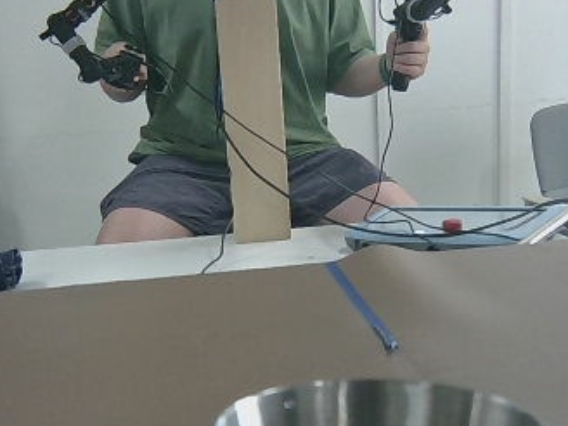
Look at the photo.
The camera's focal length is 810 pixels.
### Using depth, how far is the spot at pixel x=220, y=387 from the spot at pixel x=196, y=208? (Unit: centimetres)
110.3 centimetres

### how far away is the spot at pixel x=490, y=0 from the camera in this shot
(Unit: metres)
2.665 metres

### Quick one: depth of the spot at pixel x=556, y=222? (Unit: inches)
44.9 inches

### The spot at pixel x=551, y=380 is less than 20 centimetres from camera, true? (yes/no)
no

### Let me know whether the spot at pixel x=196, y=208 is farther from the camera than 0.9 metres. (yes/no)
yes

